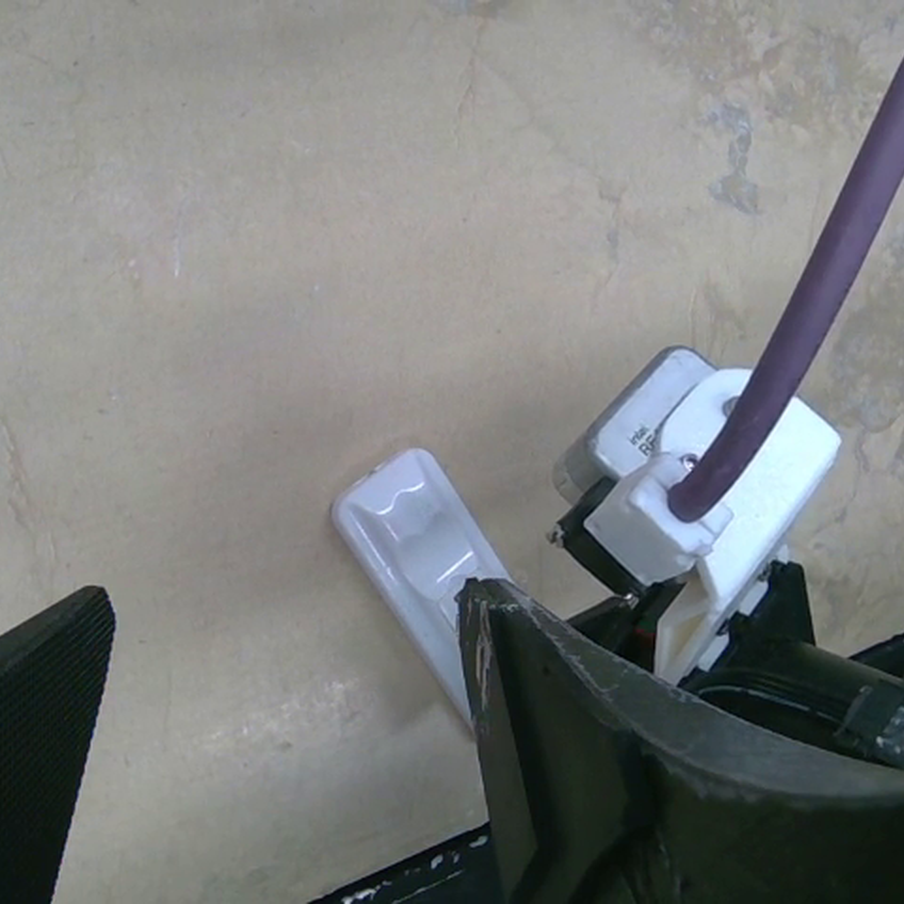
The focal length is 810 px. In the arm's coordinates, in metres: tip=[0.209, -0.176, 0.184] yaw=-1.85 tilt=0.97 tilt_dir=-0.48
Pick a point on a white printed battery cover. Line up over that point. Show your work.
White printed battery cover: pixel (402, 518)
Spot straight below the gripper: (186, 562)
Gap right in the picture ≈ 0.080 m
Gap up in the picture ≈ 0.017 m
Picture right, in the arm's axes = (cos(yaw), sin(yaw)) = (cos(-1.85), sin(-1.85)) = (-0.276, -0.961)
Picture up, in the arm's axes = (-sin(yaw), cos(yaw)) = (0.961, -0.276)
Move = gap right × picture right + gap up × picture up = 0.080 × (-0.276, -0.961) + 0.017 × (0.961, -0.276) = (-0.006, -0.082) m
Target = tip + move = (0.209, -0.176) + (-0.006, -0.082) = (0.203, -0.258) m
Distance to move = √((-0.006)² + (-0.082)²) = 0.082 m
Lined up before the move (within 0.02 m)? 0.082 ≥ 0.02, so no
